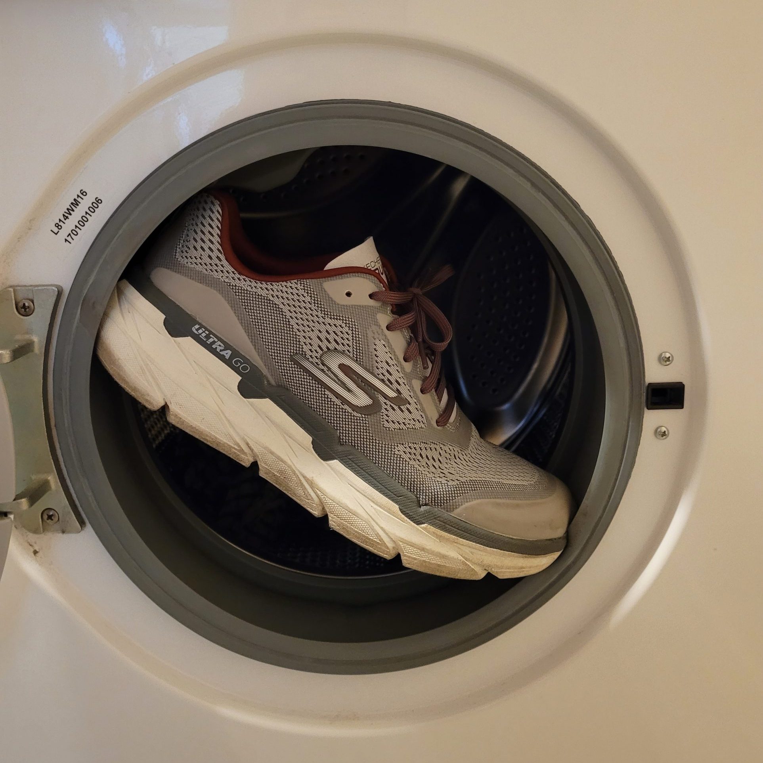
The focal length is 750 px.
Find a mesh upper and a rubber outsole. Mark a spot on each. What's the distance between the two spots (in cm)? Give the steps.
Mesh upper: at (367, 343), depth ≈ 44.5 cm
Rubber outsole: at (279, 444), depth ≈ 42.7 cm
Offset in the image plane ≈ 7.6 cm
Depth offset = 44.5 - 42.7 = 1.8 cm
Straight-line distance = √(offset in the image plane² + depth offset²) = √(7.6² + 1.8²) = 7.8 cm
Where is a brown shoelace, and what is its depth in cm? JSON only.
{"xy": [421, 333], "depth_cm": 47.2}
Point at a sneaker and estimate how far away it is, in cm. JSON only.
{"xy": [326, 394], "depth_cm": 43.9}
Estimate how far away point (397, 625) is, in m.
0.48
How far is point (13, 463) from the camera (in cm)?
41.2
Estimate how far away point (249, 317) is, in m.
0.43
